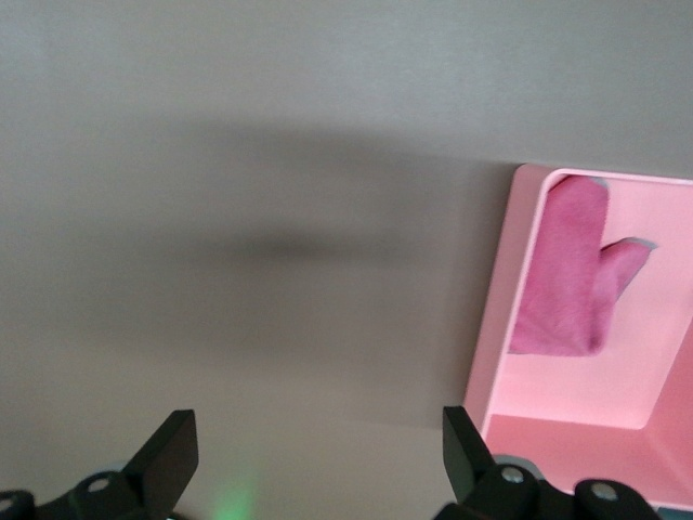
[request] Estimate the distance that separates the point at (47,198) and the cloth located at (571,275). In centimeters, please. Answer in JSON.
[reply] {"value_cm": 56}
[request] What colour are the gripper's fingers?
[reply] They are black.
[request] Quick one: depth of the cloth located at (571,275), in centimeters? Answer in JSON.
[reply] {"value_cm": 41}
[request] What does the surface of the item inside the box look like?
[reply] It looks soft and fuzzy, like towelling.
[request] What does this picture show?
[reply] A pink plastic box holding a folded pink cloth sits on a plain grey surface, with the black fingers of a gripper at the bottom edge.
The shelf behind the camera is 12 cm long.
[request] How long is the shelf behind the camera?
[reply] 12 cm
